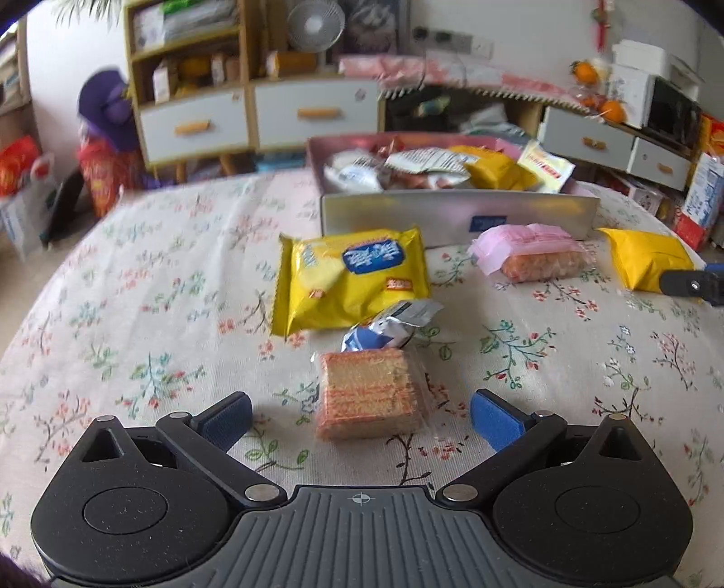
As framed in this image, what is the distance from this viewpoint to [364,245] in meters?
0.181

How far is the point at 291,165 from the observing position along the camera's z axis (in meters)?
1.001

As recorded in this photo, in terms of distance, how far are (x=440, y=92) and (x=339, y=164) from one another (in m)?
0.802

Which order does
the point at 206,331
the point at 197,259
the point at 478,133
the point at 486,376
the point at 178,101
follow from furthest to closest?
1. the point at 478,133
2. the point at 178,101
3. the point at 197,259
4. the point at 206,331
5. the point at 486,376

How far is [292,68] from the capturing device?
0.765m

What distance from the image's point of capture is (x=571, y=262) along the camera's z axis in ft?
0.700

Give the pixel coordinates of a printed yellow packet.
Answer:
(351, 276)

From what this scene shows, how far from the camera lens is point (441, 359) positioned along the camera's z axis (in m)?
0.171

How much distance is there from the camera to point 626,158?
92.9 cm

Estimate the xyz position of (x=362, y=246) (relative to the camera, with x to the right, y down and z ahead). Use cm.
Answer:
(0.0, -3.6, 18.0)

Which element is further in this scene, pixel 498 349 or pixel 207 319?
pixel 207 319

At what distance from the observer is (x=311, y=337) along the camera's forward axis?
0.184m

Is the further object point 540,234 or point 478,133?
point 478,133

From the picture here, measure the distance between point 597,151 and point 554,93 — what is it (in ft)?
0.893

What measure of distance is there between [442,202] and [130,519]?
0.765ft

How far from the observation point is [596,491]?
50mm

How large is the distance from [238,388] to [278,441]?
0.038 m

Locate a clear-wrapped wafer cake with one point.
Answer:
(368, 394)

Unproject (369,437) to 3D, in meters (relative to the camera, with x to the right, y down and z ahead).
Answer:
(0.003, 0.054, 0.139)
